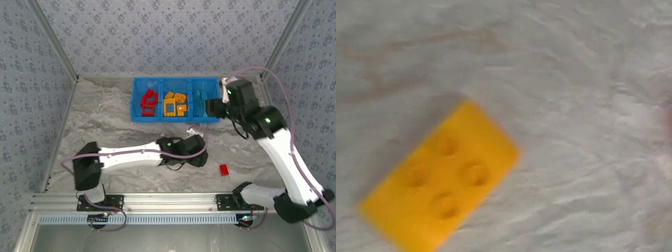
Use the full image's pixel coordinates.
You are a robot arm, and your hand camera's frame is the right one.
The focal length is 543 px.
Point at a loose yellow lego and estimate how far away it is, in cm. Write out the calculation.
Location: (440, 179)
Opposite edges: (387, 236), (496, 127)
Size in pixels = √((496 - 387)² + (236 - 127)²) = 154 px
Physical size ≈ 5.9 cm
Distance = focal length × physical size / size in pixels = 543 × 5.9 / 154 = 20.8 cm
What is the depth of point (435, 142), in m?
0.202
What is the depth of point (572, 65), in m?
0.239
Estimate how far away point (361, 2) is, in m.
0.220
